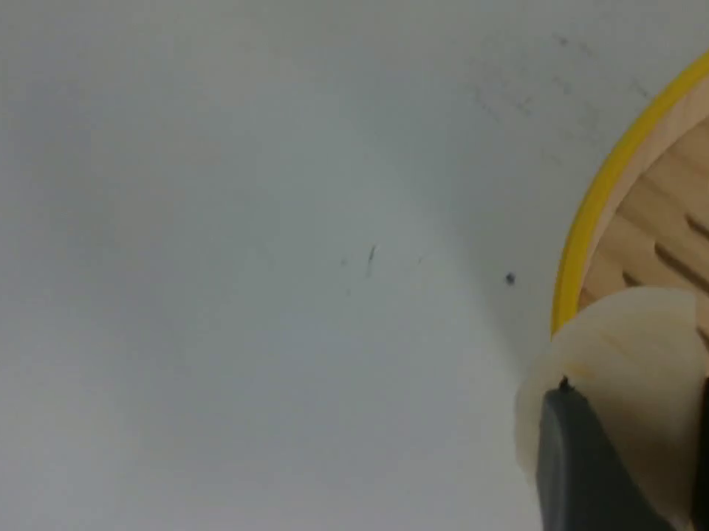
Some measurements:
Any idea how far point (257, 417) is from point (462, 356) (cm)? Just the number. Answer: 9.8
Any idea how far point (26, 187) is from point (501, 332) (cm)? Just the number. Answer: 30.2
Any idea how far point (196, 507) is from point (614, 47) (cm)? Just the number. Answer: 28.3
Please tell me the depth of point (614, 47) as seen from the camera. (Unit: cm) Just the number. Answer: 31.1
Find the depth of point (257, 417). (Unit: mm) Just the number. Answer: 306
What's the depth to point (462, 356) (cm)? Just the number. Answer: 28.3
